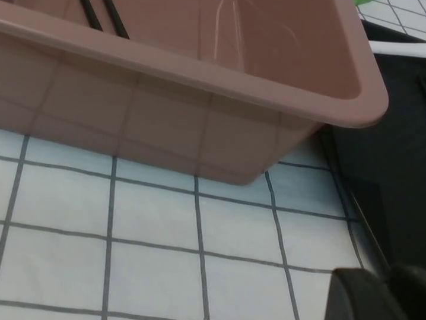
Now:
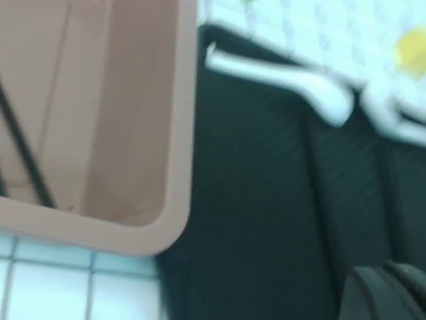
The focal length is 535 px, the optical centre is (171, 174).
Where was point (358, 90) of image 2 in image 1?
out of view
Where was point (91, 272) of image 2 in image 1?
[274, 209]
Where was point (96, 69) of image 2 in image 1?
[235, 50]
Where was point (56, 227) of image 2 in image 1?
[266, 90]
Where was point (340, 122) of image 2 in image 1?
out of view
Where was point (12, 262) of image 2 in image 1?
[197, 196]
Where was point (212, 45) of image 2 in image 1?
hidden
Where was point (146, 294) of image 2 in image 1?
[336, 232]
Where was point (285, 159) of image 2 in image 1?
out of view
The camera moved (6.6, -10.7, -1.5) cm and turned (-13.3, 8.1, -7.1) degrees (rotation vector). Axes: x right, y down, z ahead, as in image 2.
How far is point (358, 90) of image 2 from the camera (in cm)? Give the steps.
Match in image 1: out of view, so can't triangulate
Depth ≈ 55.9 cm
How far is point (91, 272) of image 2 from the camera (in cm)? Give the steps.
Match in image 1: (274, 209)
Lens distortion: small
With the camera's turn undone = (274, 209) rotated by (13.3, -8.1, 7.1) degrees = (200, 92)
Shift in y = 92 - 272 = -180 px
Pixels from centre = 92 - 174 = -82 px
Depth = (focal length × move down - pixels from centre × move ahead) / shift = (535 × (-10.7) - (-82) × (-1.5)) / (-180) = (-5724.5 - 123) / (-180) = -5847.5 / (-180) = 32.5 cm
